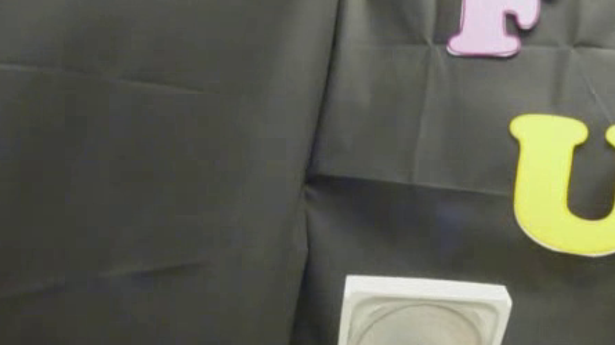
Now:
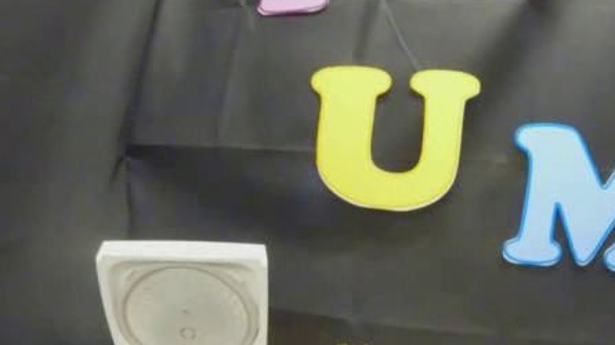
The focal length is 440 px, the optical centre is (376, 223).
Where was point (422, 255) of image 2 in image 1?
[603, 297]
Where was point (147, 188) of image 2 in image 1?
[326, 219]
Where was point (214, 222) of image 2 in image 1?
[404, 258]
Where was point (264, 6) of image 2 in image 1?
[454, 46]
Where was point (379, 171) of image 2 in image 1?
[574, 218]
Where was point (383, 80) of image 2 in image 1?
[580, 131]
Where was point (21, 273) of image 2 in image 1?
[197, 295]
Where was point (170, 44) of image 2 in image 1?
[353, 75]
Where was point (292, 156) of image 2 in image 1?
[486, 198]
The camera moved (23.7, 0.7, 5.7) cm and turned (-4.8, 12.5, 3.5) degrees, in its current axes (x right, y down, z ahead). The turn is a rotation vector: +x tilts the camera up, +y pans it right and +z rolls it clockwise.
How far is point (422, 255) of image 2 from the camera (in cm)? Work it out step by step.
In image 1: (603, 297)
Lens distortion: too large to triangulate
Depth by eye ≈ 95.0 cm
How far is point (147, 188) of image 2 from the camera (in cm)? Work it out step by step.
In image 1: (326, 219)
Lens distortion: too large to triangulate
Depth by eye ≈ 109.8 cm
